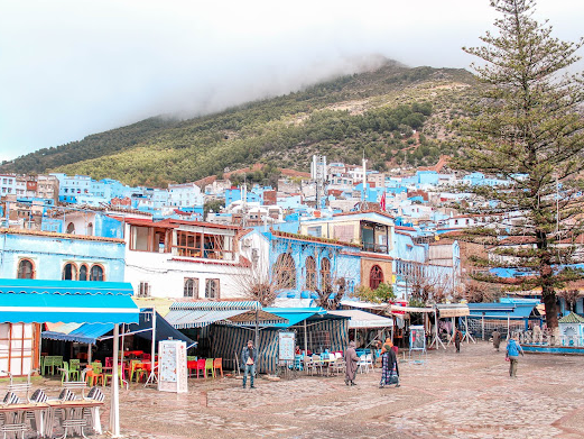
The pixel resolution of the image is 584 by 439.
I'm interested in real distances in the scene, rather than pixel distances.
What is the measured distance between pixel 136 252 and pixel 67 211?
5.15 m

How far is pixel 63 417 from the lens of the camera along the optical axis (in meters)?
10.4

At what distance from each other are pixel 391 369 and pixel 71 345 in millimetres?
11285

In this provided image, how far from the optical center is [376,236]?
1483 inches

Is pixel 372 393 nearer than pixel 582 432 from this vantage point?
No

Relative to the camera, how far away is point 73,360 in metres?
18.8

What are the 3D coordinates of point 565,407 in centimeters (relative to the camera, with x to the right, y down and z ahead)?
(591, 405, 1374)

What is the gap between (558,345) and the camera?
27424 millimetres

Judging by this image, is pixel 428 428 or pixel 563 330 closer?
pixel 428 428

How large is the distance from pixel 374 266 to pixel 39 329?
817 inches

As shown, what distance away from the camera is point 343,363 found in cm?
2091

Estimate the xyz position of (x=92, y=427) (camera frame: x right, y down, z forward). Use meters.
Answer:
(-3.45, 3.59, 10.72)

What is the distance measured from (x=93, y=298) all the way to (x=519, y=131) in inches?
891

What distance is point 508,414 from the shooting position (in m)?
12.8

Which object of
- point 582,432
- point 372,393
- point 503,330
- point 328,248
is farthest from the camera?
point 503,330

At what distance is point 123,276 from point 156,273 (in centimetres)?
152

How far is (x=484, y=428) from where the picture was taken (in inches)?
446

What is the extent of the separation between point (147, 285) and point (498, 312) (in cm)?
2280

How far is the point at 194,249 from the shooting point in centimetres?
2806

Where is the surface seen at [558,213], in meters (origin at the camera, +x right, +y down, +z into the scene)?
(11.59, -0.24, 27.55)

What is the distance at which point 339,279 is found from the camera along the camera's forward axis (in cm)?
3275

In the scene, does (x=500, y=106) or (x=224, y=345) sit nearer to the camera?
(x=224, y=345)

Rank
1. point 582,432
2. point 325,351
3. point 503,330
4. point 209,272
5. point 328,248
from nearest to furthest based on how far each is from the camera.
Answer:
point 582,432, point 325,351, point 209,272, point 328,248, point 503,330
